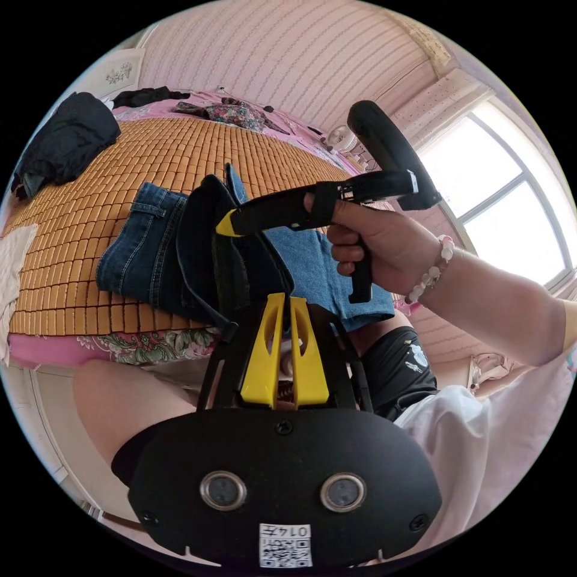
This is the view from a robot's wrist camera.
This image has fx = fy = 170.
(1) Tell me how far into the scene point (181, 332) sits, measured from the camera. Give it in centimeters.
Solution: Around 22 cm
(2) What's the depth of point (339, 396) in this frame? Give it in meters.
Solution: Around 0.06 m
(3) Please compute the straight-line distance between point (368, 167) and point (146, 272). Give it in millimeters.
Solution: Around 1882 mm
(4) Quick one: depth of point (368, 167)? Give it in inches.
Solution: Around 50 in
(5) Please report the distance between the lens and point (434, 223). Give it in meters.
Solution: Around 1.34 m
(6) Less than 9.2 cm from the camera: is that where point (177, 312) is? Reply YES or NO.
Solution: NO
